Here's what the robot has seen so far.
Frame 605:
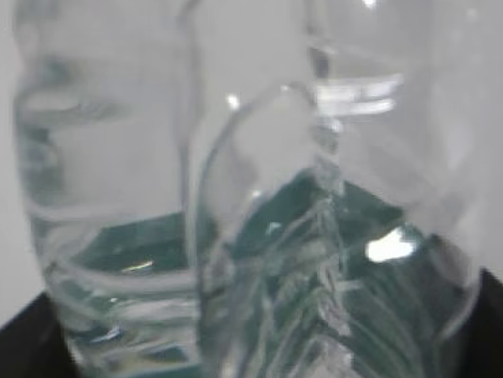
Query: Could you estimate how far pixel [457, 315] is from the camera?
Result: 10.1 cm
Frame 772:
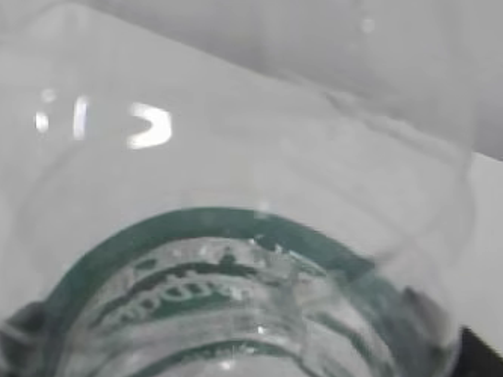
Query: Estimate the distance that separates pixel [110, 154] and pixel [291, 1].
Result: 12.0 cm
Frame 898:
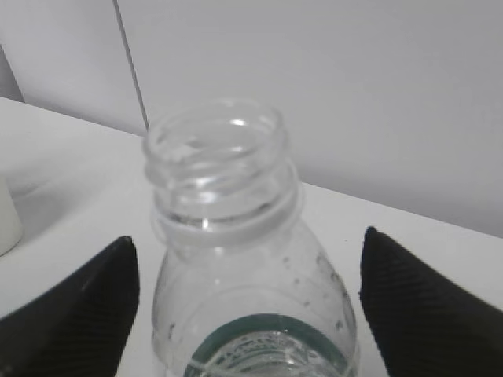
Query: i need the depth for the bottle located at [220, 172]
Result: 39.5 cm
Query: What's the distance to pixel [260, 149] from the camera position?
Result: 39.6 cm
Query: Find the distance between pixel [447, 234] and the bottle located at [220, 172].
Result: 21.2 cm
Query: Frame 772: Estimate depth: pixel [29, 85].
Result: 36.4 cm
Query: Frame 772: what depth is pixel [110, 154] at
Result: 32.5 cm
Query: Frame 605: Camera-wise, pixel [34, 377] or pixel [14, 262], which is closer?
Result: pixel [34, 377]
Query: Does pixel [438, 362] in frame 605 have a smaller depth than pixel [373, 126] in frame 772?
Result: yes
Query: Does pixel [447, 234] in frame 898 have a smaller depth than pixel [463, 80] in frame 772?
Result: yes
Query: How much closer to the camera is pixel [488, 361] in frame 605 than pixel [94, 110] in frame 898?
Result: 45.2 cm
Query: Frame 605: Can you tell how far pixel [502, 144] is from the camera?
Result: 34.3 cm
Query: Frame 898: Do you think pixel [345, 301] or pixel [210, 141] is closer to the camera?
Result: pixel [345, 301]
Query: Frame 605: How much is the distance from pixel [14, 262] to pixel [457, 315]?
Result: 25.0 cm
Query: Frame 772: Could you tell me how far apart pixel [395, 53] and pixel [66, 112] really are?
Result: 15.6 cm
